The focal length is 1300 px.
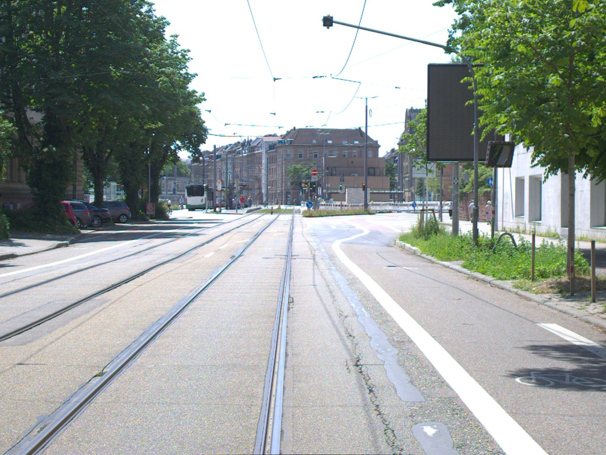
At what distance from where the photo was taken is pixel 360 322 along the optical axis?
16501 millimetres

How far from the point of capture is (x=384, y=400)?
10.1 metres

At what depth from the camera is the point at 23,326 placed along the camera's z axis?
16.1m

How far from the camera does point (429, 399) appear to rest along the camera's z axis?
10.2 meters

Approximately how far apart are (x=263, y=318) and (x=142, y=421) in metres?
8.08

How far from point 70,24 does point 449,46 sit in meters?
26.8

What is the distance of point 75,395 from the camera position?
1039cm

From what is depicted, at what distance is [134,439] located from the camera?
8.47m

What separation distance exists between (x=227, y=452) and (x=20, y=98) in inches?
2014

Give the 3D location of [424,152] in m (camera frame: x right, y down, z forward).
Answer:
(4.55, -2.80, 48.66)

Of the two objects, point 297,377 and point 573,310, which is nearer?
point 297,377

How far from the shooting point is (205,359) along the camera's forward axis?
12.7 metres

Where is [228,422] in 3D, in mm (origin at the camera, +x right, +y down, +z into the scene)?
(-522, 1362, 9154)

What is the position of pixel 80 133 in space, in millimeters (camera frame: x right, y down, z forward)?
(-10322, -4348, 60272)

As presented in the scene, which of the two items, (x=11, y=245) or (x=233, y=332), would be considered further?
(x=11, y=245)

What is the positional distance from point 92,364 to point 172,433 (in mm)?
3660

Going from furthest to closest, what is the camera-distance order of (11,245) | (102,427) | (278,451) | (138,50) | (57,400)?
1. (138,50)
2. (11,245)
3. (57,400)
4. (102,427)
5. (278,451)

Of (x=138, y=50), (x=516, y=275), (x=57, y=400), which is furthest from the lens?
(x=138, y=50)

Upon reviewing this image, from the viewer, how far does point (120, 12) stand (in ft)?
190

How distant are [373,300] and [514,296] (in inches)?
112

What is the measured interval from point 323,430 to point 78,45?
5101 cm

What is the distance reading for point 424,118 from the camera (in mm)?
48381

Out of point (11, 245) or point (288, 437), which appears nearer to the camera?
point (288, 437)
